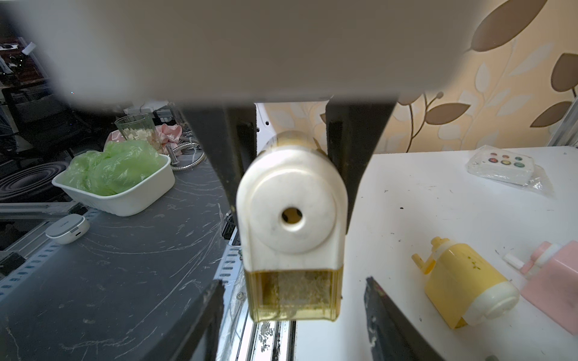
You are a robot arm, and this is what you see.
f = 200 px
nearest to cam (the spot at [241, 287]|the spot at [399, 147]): The spot at [241, 287]
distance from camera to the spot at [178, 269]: 13.5 inches
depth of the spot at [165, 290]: 12.5 inches
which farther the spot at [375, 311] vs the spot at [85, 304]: The spot at [85, 304]
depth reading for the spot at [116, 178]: 17.7 inches
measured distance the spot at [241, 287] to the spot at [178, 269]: 4.8 inches
